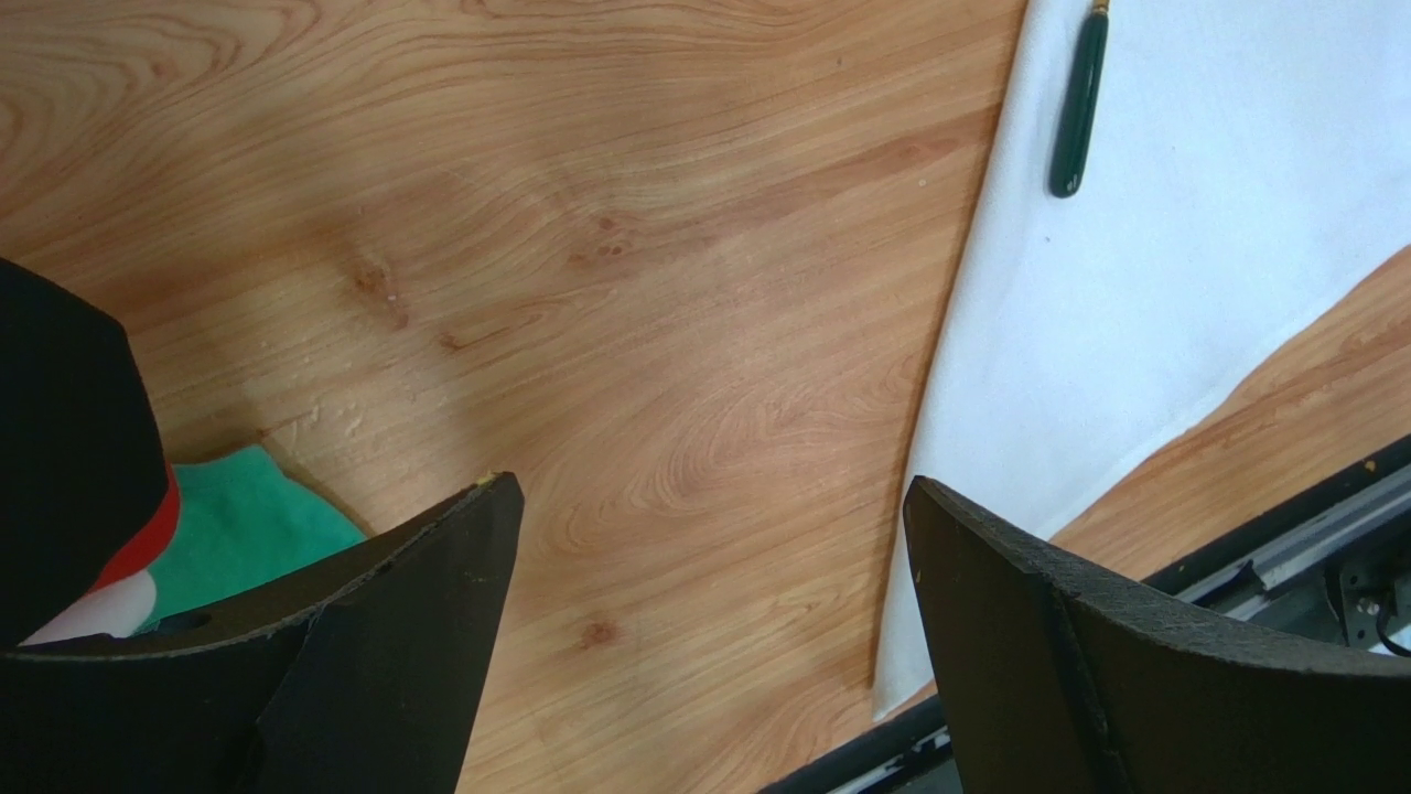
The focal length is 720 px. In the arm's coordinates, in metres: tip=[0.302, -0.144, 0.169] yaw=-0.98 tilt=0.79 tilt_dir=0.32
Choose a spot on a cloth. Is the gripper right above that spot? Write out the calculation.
Cloth: pixel (1139, 285)
Where the gripper would land: (615, 403)
Offset right in the image ≈ 0.272 m
Offset up in the image ≈ 0.055 m
Image right, in the arm's axes = (cos(yaw), sin(yaw)) = (cos(-0.98), sin(-0.98)) = (0.557, -0.830)
Image up, in the arm's axes = (-sin(yaw), cos(yaw)) = (0.830, 0.557)
Move = offset right × image right + offset up × image up = 0.272 × (0.557, -0.830) + 0.055 × (0.830, 0.557) = (0.197, -0.195) m
New position = tip + move = (0.302, -0.144) + (0.197, -0.195) = (0.499, -0.339) m
Length of the move = √(0.197² + (-0.195)²) = 0.277 m
Lined up (within 0.02 m)? 0.277 ≥ 0.02, so no
